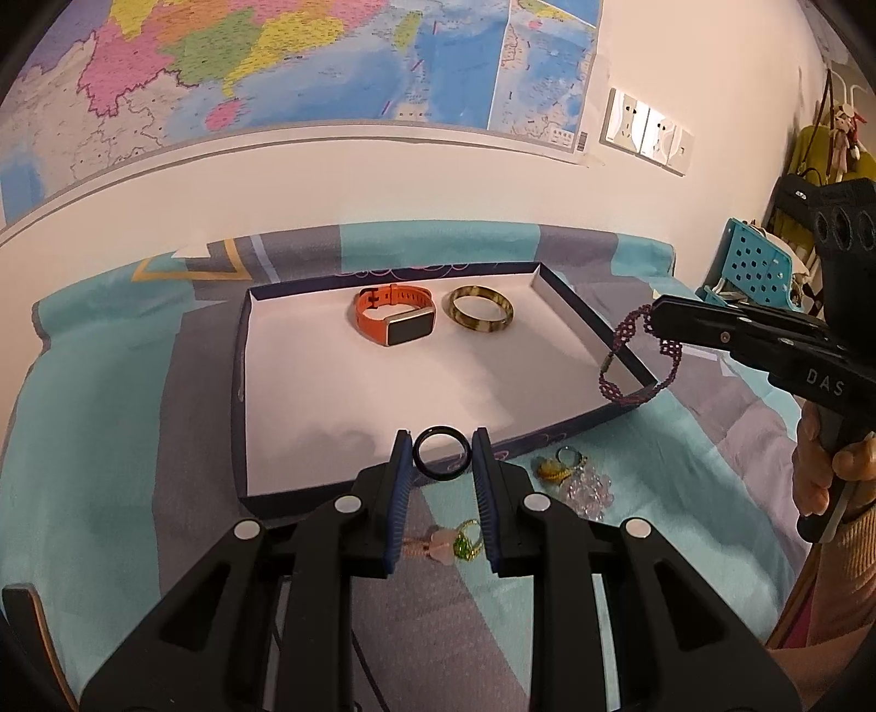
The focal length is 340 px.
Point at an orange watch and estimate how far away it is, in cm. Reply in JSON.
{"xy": [411, 325], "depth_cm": 25.9}
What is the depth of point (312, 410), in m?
0.207
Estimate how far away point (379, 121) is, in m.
0.273
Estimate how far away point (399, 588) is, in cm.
13.8
